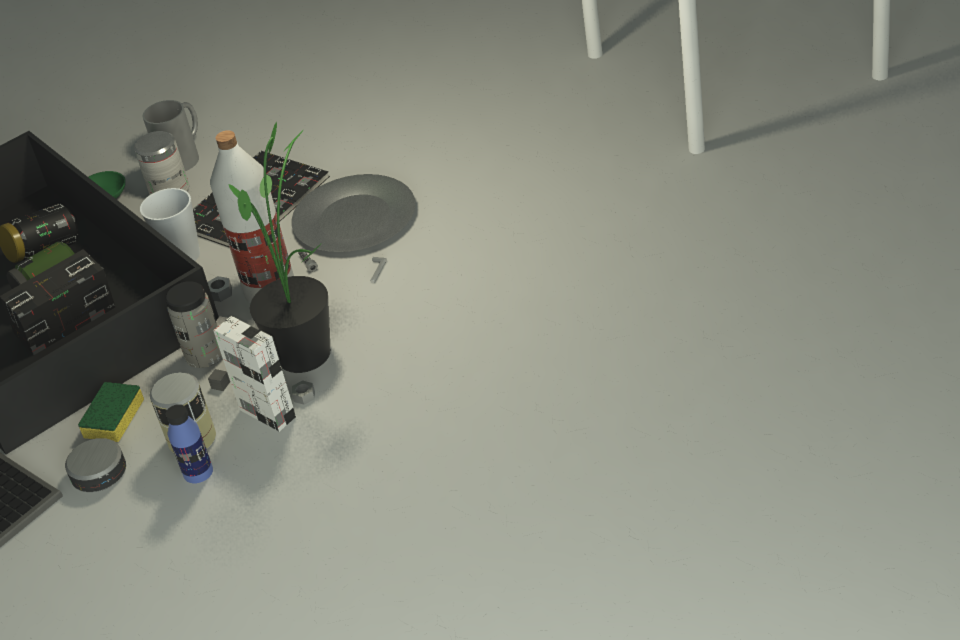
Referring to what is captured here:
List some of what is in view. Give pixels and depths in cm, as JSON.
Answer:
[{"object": "jar", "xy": [193, 324], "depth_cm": 250.9}, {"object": "sponge", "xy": [111, 411], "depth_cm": 248.2}]

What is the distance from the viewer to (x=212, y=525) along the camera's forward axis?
231.4 cm

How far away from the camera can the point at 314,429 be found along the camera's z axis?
2434 mm

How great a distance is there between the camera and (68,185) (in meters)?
2.908

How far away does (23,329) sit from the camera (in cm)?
261.0

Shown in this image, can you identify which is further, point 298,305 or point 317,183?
point 317,183

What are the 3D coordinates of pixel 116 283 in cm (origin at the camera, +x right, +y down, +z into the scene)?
(-62.1, -6.2, 276.8)

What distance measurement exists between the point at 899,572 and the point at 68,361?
1265mm

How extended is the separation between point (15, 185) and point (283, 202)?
1.710ft

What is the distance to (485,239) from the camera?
8.929ft

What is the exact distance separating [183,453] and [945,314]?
1.147 metres

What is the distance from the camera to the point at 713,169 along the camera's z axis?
2778 mm

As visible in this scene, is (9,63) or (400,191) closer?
(400,191)

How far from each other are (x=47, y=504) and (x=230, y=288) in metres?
0.505

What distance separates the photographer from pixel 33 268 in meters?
2.698

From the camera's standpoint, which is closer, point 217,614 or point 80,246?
point 217,614

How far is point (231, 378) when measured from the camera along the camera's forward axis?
2439 mm

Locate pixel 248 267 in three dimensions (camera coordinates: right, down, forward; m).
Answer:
(-0.374, -0.085, 2.618)
